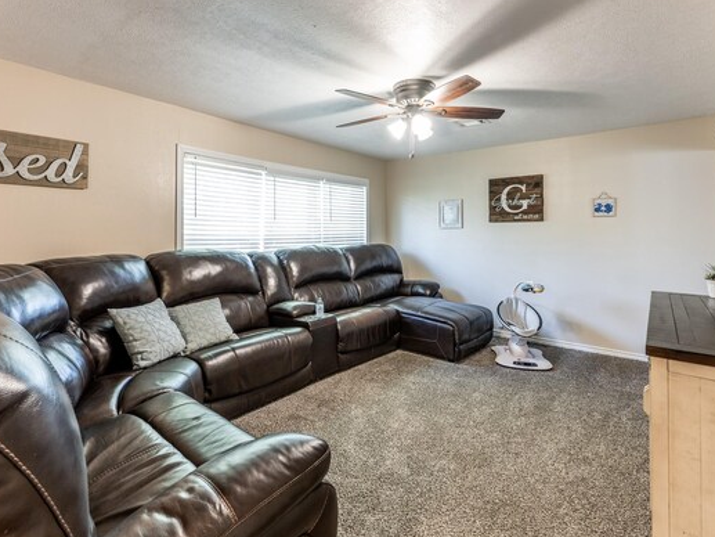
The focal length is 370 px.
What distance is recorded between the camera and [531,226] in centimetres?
438

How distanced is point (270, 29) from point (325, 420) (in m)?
2.39

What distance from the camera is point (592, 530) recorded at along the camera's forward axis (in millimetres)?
1596

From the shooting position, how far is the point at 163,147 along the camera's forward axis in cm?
324

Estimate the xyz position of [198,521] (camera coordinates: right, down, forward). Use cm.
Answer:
(-36, 57, 84)

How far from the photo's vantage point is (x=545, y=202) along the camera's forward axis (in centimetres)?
428

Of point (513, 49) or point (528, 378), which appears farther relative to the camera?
point (528, 378)

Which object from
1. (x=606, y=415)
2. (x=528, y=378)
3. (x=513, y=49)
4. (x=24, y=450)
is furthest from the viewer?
(x=528, y=378)

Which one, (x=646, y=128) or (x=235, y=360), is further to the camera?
(x=646, y=128)

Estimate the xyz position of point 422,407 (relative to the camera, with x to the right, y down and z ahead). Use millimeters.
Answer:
(478, 1024, 2743)

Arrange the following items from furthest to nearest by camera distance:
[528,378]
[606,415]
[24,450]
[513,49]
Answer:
[528,378]
[606,415]
[513,49]
[24,450]

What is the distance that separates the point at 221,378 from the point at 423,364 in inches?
77.1

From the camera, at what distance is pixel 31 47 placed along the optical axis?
2233 mm

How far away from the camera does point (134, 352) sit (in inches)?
91.0

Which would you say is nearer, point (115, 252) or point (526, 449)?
point (526, 449)

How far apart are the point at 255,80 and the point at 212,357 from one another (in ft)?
6.41

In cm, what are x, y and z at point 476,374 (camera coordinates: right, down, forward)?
(108, 96, 338)

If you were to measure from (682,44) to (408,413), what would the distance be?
280 centimetres

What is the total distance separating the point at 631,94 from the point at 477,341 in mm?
2512

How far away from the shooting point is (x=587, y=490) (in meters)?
1.84

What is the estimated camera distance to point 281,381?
2.86 meters

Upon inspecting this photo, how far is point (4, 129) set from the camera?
243 centimetres

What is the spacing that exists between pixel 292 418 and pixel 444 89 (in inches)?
93.3
